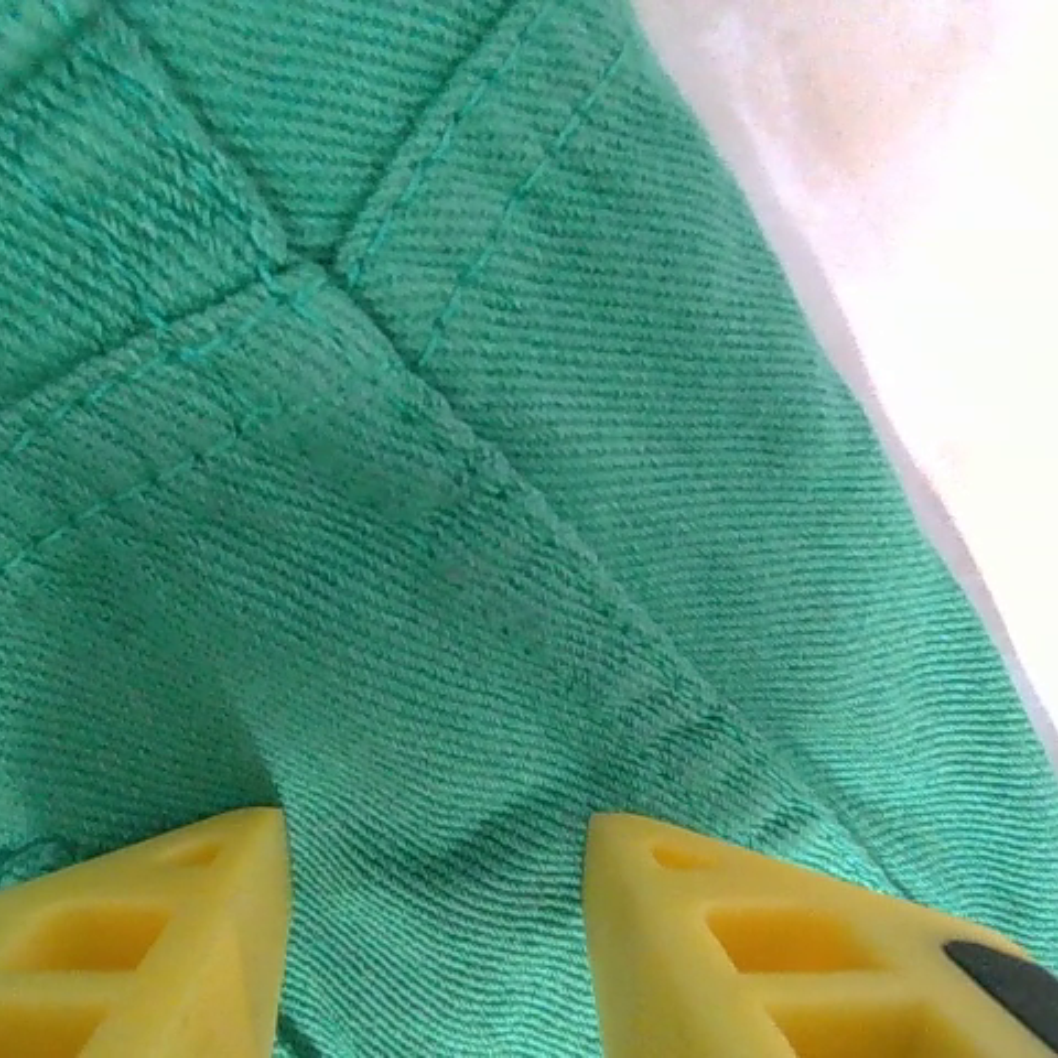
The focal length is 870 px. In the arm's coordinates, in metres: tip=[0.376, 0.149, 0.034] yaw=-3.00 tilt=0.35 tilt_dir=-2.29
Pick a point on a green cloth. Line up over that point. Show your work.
Green cloth: at (305, 406)
Spot straight below the gripper: (430, 837)
Offset right in the image ≈ -0.012 m
Offset up in the image ≈ 0.047 m
Image right, in the arm's axes = (cos(yaw), sin(yaw)) = (cos(-3.00), sin(-3.00)) = (-0.990, -0.141)
Image up, in the arm's axes = (-sin(yaw), cos(yaw)) = (0.141, -0.990)
Move = offset right × image right + offset up × image up = -0.012 × (-0.990, -0.141) + 0.047 × (0.141, -0.990) = (0.019, -0.045) m
New position = tip + move = (0.376, 0.149) + (0.019, -0.045) = (0.395, 0.104) m
Length of the move = √(0.019² + (-0.045)²) = 0.049 m
Already lined up (within 0.02 m)? 0.049 ≥ 0.02, so no
